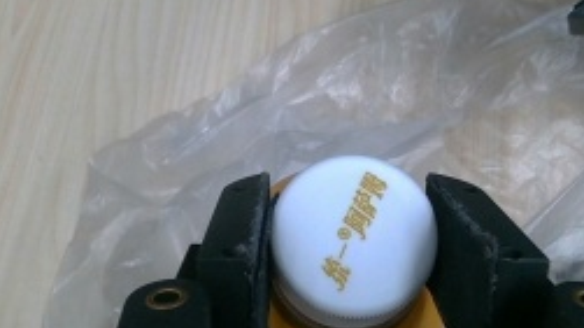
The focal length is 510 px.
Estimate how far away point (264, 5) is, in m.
0.31
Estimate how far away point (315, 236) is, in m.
0.09
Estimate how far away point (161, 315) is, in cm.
6.6
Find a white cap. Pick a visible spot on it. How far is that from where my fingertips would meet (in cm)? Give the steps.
Where the fingertips would meet: at (347, 217), depth ≈ 11.4 cm
White cap: at (354, 238), depth ≈ 8.8 cm
Forward = object depth - fingertip depth = 8.8 - 11.4 = -2.6 cm
Right of the fingertips ≈ -0.1 cm
Down from the fingertips ≈ 0.2 cm
Total distance = √(forward² + right² + down²) = √((-2.6)² + (-0.1)² + 0.2²) = 2.6 cm
